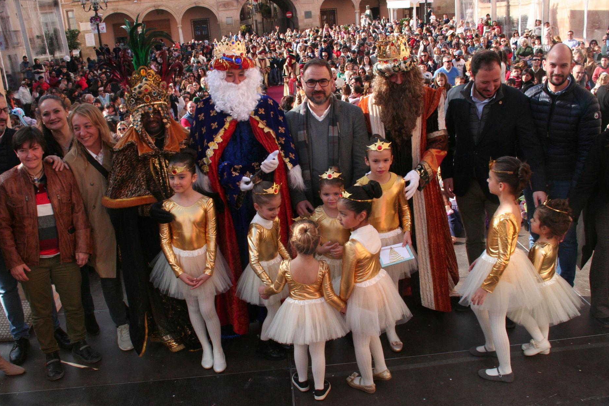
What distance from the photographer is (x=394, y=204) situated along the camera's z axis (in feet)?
11.3

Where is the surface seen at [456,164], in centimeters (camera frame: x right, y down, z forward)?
(121, -31, 393)

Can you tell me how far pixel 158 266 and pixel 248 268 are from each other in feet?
2.22

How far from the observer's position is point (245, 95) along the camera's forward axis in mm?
3554

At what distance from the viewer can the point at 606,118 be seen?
21.4 feet

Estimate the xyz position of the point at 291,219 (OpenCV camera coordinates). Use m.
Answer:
(-0.09, 0.12, 3.67)

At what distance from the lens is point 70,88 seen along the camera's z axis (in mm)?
13021

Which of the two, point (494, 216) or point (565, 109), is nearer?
point (494, 216)

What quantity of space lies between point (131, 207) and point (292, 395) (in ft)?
5.59

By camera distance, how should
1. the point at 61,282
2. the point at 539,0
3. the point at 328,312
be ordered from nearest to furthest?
the point at 328,312
the point at 61,282
the point at 539,0

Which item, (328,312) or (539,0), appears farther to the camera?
(539,0)

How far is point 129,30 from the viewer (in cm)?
375

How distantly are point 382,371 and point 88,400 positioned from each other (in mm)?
1999

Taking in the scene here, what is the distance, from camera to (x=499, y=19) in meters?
21.5

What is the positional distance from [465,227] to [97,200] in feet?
9.51

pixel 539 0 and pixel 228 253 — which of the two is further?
pixel 539 0

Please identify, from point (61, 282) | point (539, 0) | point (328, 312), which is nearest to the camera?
point (328, 312)

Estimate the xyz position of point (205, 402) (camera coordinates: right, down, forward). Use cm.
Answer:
(-66, 132, 323)

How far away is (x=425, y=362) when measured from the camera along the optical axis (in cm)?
348

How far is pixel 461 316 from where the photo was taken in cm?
405

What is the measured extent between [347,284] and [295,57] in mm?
18032

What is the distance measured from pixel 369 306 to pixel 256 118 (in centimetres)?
157

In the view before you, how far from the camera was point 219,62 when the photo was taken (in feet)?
11.5
